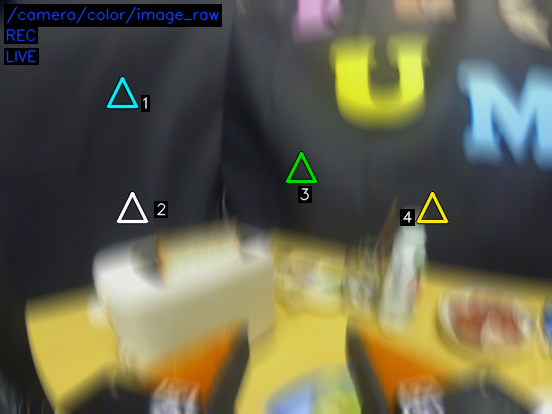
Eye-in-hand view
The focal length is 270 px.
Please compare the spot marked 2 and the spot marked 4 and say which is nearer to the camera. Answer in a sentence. The spot marked 4 is closer to the camera.
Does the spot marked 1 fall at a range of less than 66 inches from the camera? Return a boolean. true
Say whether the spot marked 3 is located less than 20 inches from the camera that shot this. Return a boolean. false
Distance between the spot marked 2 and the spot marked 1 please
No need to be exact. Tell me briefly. Just about 17 inches.
